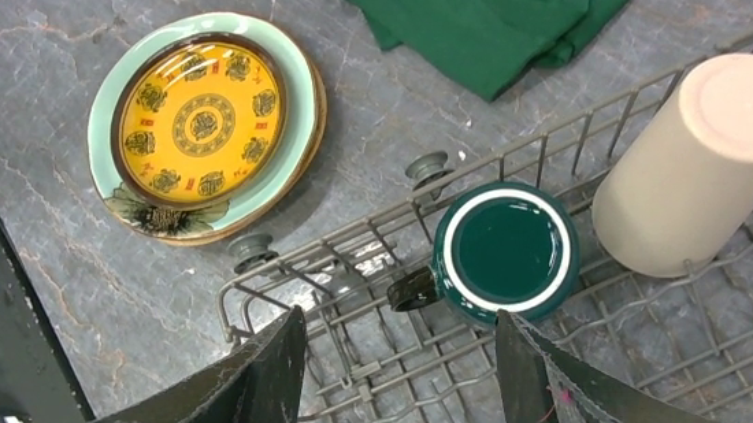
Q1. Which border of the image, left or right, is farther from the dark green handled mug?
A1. Left.

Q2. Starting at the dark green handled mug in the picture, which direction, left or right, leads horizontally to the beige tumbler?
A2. Right.

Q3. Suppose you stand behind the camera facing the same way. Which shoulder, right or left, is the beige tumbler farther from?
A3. Left.

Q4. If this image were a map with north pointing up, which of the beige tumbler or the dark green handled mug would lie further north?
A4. The beige tumbler.

